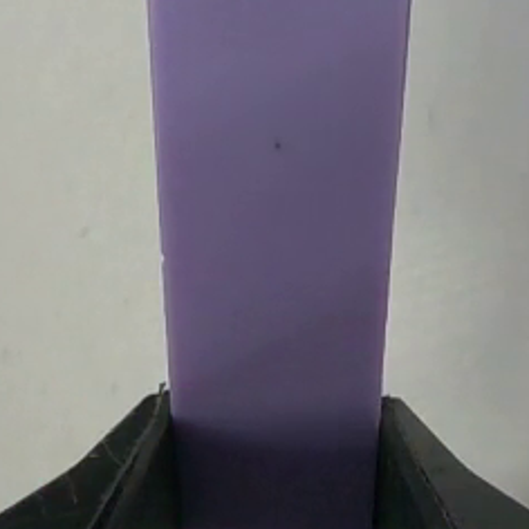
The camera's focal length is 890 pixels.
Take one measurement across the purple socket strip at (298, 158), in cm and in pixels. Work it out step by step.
Actual span ≈ 3.1 cm
Opposite edges: (158, 158), (397, 158)
Span in pixels = 397 - 158 = 239 px
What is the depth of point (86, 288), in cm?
35.5
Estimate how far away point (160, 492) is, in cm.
11.8
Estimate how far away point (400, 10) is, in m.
0.105
